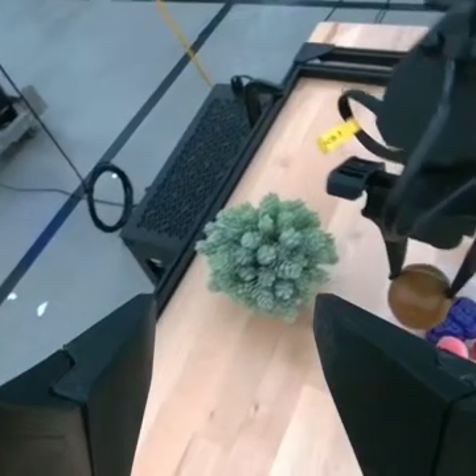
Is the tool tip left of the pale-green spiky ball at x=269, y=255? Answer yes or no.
Yes.

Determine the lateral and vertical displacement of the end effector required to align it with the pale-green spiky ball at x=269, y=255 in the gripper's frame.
Shift 2.4 inches right and 4.3 inches down.

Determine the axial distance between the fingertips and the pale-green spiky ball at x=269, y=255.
Roughly 12.4 inches ahead of the tips.

